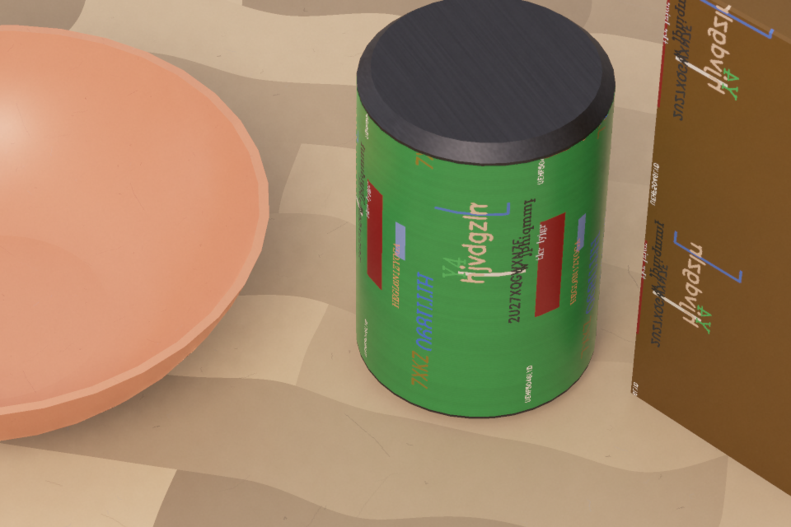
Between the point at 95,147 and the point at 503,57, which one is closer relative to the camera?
the point at 503,57

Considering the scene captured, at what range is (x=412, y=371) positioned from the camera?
2.899 ft

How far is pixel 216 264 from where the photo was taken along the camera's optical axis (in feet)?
2.972

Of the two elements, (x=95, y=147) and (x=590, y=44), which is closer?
(x=590, y=44)

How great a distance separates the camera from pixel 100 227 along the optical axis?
3.102 feet

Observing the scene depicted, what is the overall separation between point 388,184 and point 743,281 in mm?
104

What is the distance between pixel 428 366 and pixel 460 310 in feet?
0.091

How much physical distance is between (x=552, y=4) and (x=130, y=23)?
5.82 inches

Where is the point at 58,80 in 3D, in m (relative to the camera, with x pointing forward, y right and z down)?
(0.953, -0.108, -0.059)

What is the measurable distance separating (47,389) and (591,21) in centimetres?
25.4

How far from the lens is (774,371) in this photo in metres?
0.847

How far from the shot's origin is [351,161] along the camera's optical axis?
0.980m

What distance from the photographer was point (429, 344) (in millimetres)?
872

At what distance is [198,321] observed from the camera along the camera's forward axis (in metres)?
0.888

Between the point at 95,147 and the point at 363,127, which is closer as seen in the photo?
the point at 363,127

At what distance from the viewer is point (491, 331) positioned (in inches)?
34.02

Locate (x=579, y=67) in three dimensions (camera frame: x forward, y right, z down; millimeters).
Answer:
(844, 52, -56)
